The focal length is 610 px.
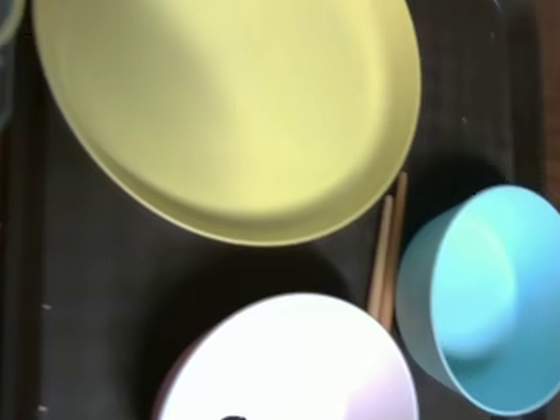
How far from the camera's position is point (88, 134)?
257mm

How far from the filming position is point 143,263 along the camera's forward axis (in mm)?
270

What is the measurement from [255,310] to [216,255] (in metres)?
0.049

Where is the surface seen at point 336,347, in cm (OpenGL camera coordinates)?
(2.7, -6.5, -28.5)

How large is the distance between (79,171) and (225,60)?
0.280 feet

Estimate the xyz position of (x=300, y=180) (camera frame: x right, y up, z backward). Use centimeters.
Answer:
(1.1, 1.4, -30.7)

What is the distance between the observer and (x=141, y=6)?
0.282 meters

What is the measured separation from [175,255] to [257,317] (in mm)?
49

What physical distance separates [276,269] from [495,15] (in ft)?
0.751

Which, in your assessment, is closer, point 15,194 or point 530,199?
point 15,194

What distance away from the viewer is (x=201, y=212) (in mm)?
280

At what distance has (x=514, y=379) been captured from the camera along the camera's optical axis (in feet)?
1.062

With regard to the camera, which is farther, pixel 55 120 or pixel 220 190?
pixel 220 190

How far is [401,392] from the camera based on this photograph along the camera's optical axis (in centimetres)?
27.2

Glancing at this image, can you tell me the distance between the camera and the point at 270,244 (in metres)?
0.277

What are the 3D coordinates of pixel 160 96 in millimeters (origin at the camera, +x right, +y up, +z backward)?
(-52, 50, -281)

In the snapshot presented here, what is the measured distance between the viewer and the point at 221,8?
0.980 feet

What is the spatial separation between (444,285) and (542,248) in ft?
0.203

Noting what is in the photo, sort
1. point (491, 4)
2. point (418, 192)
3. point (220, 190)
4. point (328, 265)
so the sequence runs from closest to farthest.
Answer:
point (220, 190)
point (328, 265)
point (418, 192)
point (491, 4)

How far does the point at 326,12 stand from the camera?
32.6 centimetres

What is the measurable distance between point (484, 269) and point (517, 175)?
0.070 meters

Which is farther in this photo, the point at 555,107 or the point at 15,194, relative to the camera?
the point at 555,107

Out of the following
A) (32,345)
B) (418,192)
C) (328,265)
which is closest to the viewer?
(32,345)
